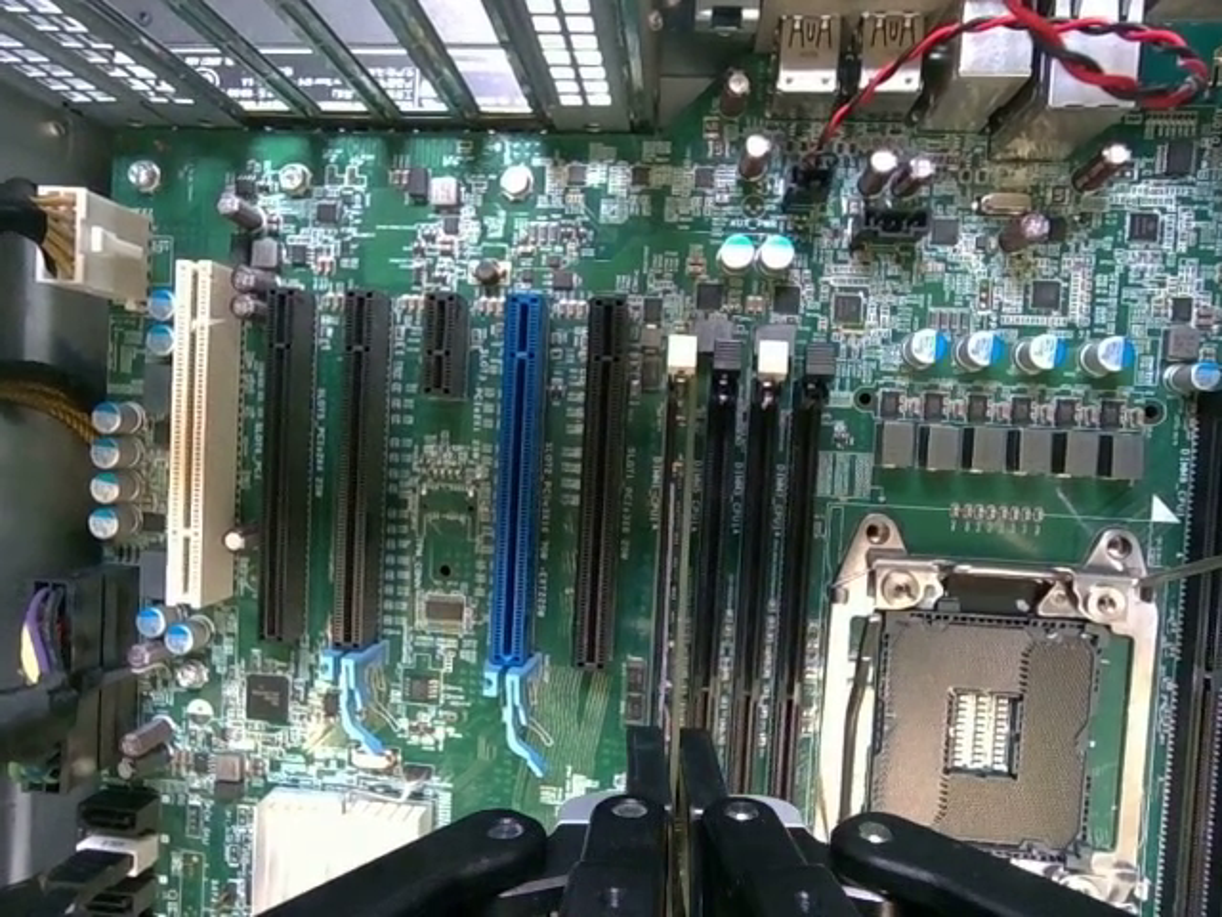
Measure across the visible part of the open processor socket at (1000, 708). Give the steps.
Real span ≈ 7.8 cm
Opposite edges: (825, 696), (1154, 719)
Span in pixels = sqrt((1154 - 825)^2 + (719 - 696)^2) = 330 px
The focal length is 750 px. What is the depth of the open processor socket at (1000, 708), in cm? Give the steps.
Distance from the camera = focal length * real span / span in pixels = 750 * 7.8 / 330 = 17.7 cm
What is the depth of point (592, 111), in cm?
17.8
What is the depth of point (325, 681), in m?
0.199
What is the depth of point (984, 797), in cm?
18.2
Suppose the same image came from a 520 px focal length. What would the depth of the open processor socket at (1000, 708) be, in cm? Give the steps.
Distance from the camera = focal length * real span / span in pixels = 520 * 7.8 / 330 = 12.3 cm
